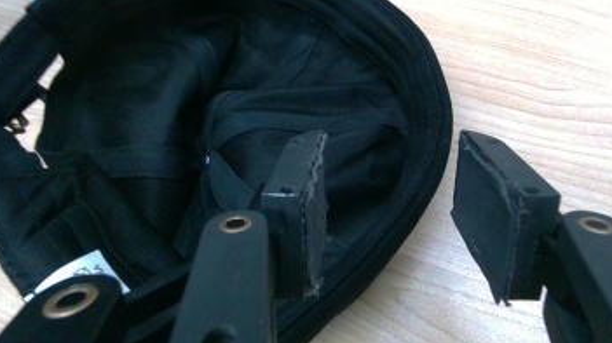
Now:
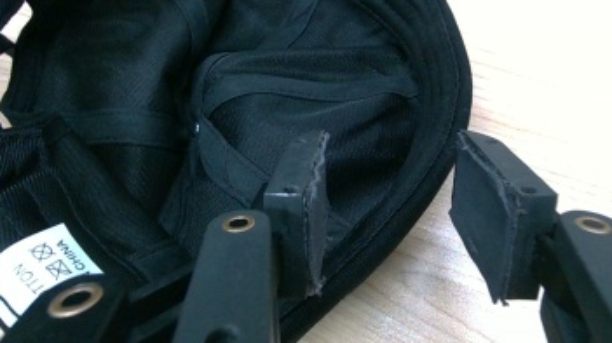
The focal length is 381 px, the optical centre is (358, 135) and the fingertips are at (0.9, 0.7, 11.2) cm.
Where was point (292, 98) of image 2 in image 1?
[292, 132]
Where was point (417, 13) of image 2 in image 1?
[404, 52]
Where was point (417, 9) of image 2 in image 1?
[404, 48]
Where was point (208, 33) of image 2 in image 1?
[216, 74]
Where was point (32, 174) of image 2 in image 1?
[69, 208]
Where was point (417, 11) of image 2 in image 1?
[404, 50]
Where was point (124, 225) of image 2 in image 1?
[145, 250]
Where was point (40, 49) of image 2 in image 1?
[69, 94]
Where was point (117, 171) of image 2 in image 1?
[137, 202]
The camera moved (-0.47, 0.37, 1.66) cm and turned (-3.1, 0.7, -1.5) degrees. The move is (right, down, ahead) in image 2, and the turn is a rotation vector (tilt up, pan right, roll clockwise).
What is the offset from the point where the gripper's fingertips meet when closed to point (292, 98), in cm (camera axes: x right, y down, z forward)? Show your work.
Same point in image 1: (292, 132)
Lens distortion: small
With the camera's turn undone = (292, 132) rotated by (3.1, -0.7, 1.5) degrees = (287, 110)
Disparity in y = 110 - 98 = 12 px
Pixels from centre = 110 - 135 = -25 px
Depth = (focal length · move down - pixels from centre · move ahead) / disparity = (381 · 0.37 - (-25) · 1.66) / 12 = (140.97 - (-41.5)) / 12 = 182.47 / 12 = 15.2 cm
Right of the camera = (x - centre x) · depth / focal length = (292 - 358) · 15.2 / 381 = -2.6 cm
Down from the camera = (y - centre y) · depth / focal length = (98 - 135) · 15.2 / 381 = -1.5 cm
From the fingertips = (right, down, depth) - fingertips = (-2.6, -1.5, 15.2) - (0.9, 0.7, 11.2) = (-3.5, -2.2, 4.0) cm
Would closing now pinch that exact spot? no
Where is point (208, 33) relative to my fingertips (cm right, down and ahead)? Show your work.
Same point in image 1: (216, 74)
Lens distortion: small
With the camera's turn undone = (216, 74) rotated by (3.1, -0.7, 1.5) degrees = (211, 48)
Disparity in y = 48 - 33 = 15 px
Pixels from centre = 48 - 135 = -87 px
Depth = (focal length · move down - pixels from centre · move ahead) / disparity = (381 · 0.37 - (-87) · 1.66) / 15 = (140.97 - (-144.42)) / 15 = 285.39 / 15 = 19.0 cm
Right of the camera = (x - centre x) · depth / focal length = (208 - 358) · 19.0 / 381 = -7.5 cm
Down from the camera = (y - centre y) · depth / focal length = (33 - 135) · 19.0 / 381 = -5.1 cm
From the fingertips = (right, down, depth) - fingertips = (-7.5, -5.1, 19.0) - (0.9, 0.7, 11.2) = (-8.4, -5.8, 7.8) cm
Would closing now pinch that exact spot? no
